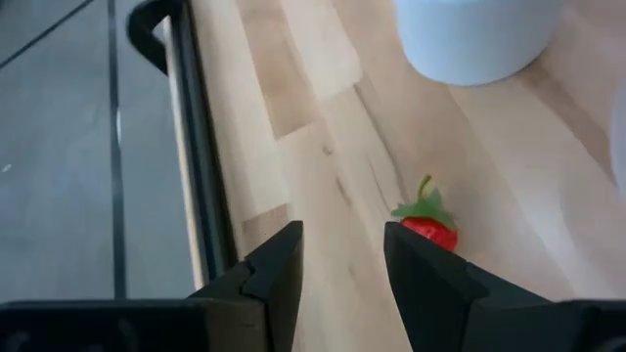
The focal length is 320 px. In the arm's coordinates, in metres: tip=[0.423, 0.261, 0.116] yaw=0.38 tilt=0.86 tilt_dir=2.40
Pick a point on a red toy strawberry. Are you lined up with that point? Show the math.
Red toy strawberry: at (426, 219)
Spot straight below the gripper: (408, 268)
Gap right in the image: about 0.018 m
Gap up in the image: about 0.021 m
Image right, in the arm's axes = (cos(yaw), sin(yaw)) = (cos(0.38), sin(0.38)) = (0.929, 0.371)
Image up, in the arm's axes = (-sin(yaw), cos(yaw)) = (-0.371, 0.929)
Move = gap right * image right + gap up * image up = 0.018 * (0.929, 0.371) + 0.021 * (-0.371, 0.929) = (0.009, 0.026) m
Target = tip + move = (0.423, 0.261) + (0.009, 0.026) = (0.432, 0.287) m
Distance to move = sqrt(0.009^2 + 0.026^2) = 0.028 m
Lined up (within 0.02 m)? 0.028 >= 0.02, so no
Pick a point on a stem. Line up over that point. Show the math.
Stem: at (426, 179)
Spot straight below the gripper: (408, 268)
Gap right in the image: about 0.018 m
Gap up in the image: about 0.054 m
Image right, in the arm's axes = (cos(yaw), sin(yaw)) = (cos(0.38), sin(0.38)) = (0.929, 0.371)
Image up, in the arm's axes = (-sin(yaw), cos(yaw)) = (-0.371, 0.929)
Move = gap right * image right + gap up * image up = 0.018 * (0.929, 0.371) + 0.054 * (-0.371, 0.929) = (-0.003, 0.057) m
Target = tip + move = (0.423, 0.261) + (-0.003, 0.057) = (0.420, 0.318) m
Distance to move = sqrt((-0.003)^2 + 0.057^2) = 0.057 m
Lined up before moving (within 0.02 m)? 0.057 >= 0.02, so no
